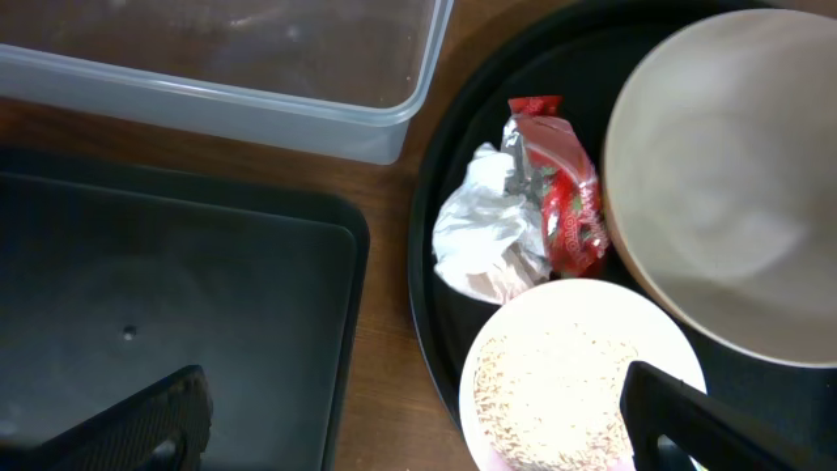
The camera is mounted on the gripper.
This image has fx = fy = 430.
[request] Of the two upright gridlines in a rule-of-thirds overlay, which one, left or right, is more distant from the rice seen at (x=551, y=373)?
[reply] left
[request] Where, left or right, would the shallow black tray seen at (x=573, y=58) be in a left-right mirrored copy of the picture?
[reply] left
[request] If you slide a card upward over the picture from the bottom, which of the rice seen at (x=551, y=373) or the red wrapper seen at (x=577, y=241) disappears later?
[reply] the red wrapper
